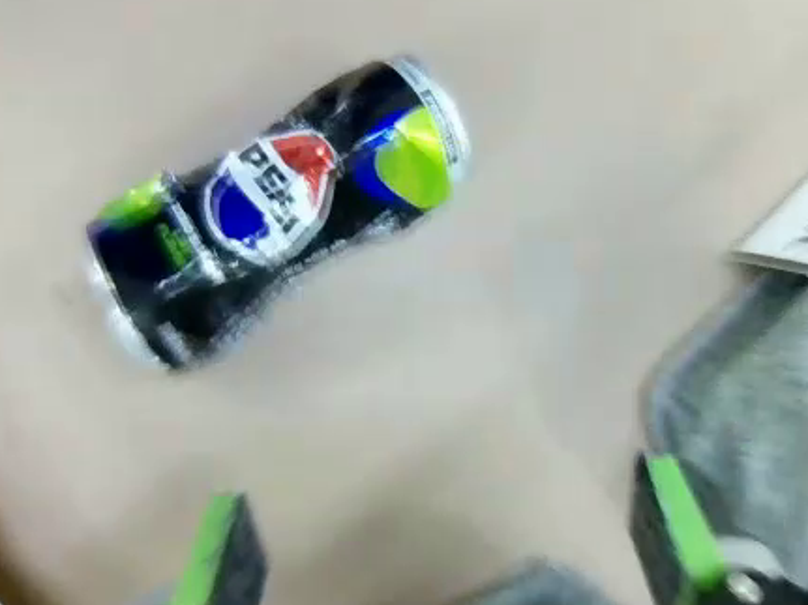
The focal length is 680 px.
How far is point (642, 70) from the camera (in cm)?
30.1
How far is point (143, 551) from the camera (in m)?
0.241
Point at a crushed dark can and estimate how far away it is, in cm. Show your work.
Pixel: (195, 250)
Opposite edges: (107, 308), (458, 117)
Size in pixels = √((458 - 107)² + (308 - 117)²) = 400 px
Actual size ≈ 13.0 cm
Distance = focal length × actual size / size in pixels = 680 × 13.0 / 400 = 22.1 cm
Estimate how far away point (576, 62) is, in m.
0.294
